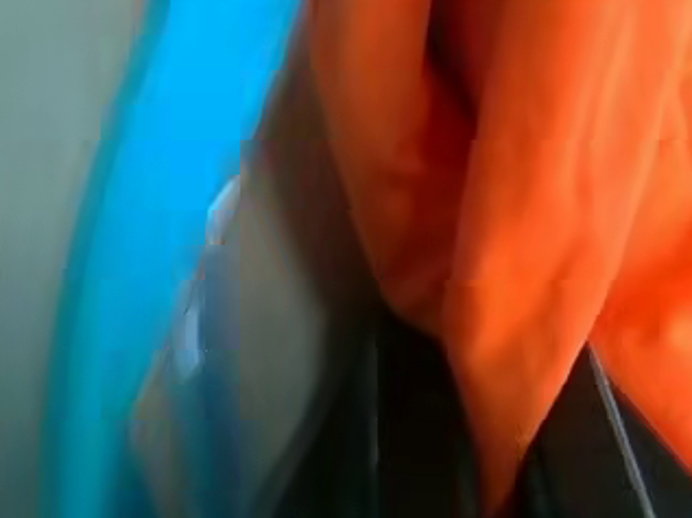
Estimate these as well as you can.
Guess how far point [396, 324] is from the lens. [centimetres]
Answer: Its depth is about 7.1 centimetres.
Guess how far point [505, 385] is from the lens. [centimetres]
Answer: Its depth is about 6.5 centimetres.
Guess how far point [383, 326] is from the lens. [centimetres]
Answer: Its depth is about 7.0 centimetres.
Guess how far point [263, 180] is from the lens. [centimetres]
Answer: Its depth is about 7.7 centimetres.
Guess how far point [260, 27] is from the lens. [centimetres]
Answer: Its depth is about 7.2 centimetres.
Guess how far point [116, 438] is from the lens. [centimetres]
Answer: Its depth is about 7.2 centimetres.
